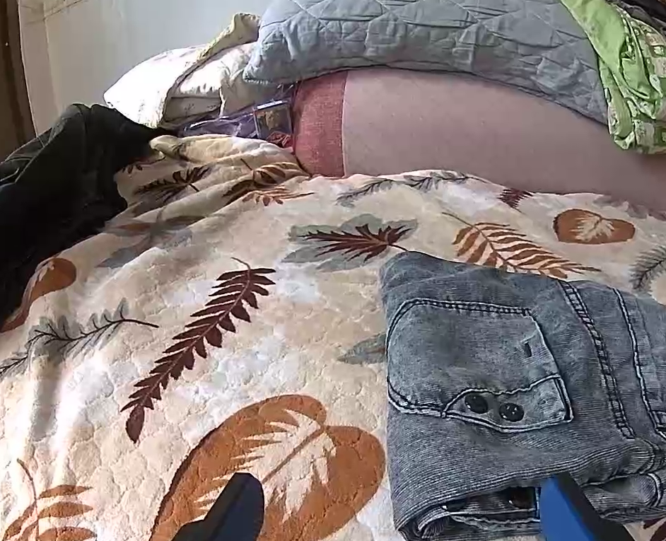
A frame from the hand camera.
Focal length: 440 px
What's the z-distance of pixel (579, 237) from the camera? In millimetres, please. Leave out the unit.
486

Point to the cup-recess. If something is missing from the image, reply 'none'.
none

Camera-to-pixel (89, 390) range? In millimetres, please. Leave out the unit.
301

